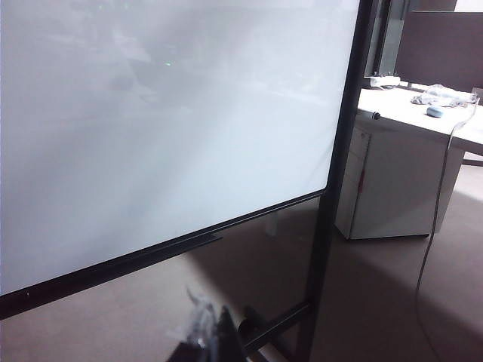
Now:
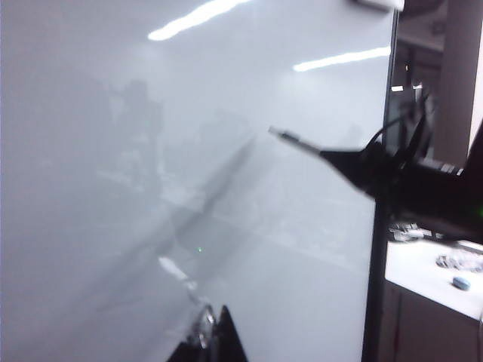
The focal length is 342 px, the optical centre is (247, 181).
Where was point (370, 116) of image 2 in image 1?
out of view
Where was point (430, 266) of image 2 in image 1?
[405, 104]
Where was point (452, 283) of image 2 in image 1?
[426, 114]
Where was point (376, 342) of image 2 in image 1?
[350, 138]
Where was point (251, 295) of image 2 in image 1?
[215, 42]
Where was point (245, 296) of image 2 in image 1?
[207, 42]
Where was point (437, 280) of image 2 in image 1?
[411, 112]
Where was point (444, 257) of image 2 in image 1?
[419, 97]
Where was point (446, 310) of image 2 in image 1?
[418, 131]
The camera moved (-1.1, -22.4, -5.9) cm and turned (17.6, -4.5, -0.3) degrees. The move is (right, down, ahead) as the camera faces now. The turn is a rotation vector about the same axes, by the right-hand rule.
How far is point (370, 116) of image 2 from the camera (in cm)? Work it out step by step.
Match in image 1: out of view, so can't triangulate
Depth ≈ 66.9 cm
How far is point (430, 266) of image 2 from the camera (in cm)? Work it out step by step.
Match in image 1: (405, 104)
Lens distortion: small
Corrected for the turn = (405, 104) rotated by (-17.6, 4.5, 0.3) degrees = (435, 210)
Parallax in y = 210 − 266 = -56 px
Pixels from centre = 210 − 181 = 29 px
Depth = (focal length × move down − pixels from centre × move ahead) / parallax = (342 × (-22.4) − 29 × (-5.9)) / (-56) = (-7660.8 − (-171.1)) / (-56) = -7489.7 / (-56) = 133.7 cm
